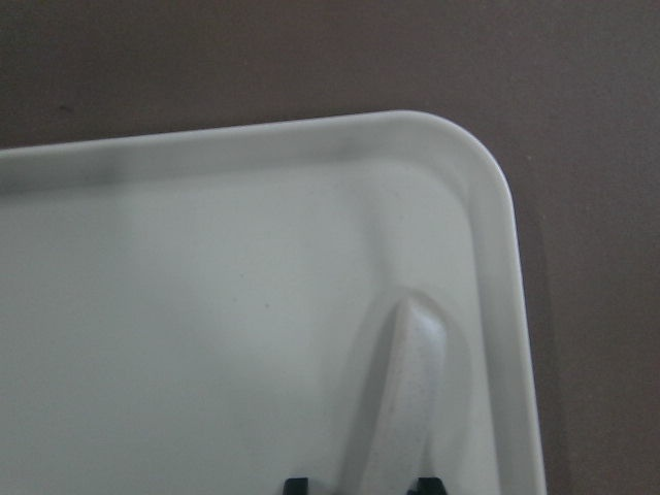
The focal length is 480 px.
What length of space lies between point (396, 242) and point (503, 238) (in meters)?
0.03

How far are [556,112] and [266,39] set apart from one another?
0.10 meters

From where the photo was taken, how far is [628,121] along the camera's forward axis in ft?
0.53

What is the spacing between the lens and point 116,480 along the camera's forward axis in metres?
0.15

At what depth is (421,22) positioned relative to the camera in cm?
16.1

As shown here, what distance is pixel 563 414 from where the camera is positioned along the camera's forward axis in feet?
0.51

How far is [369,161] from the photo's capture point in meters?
0.16

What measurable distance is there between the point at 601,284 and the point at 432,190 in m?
0.06

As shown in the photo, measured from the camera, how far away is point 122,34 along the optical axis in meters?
0.16

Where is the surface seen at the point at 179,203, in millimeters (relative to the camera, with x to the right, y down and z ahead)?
(-48, -15, 154)

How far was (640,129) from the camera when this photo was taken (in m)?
0.16

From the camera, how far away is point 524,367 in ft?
0.51

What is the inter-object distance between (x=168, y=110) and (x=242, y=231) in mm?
47

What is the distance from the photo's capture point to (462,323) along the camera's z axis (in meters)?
0.15

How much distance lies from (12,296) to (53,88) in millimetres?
69

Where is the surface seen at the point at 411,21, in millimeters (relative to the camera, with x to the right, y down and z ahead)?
(27, -77, 161)

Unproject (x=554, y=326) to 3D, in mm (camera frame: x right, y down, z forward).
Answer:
(73, 25, 158)

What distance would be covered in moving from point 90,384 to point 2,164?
0.239 feet
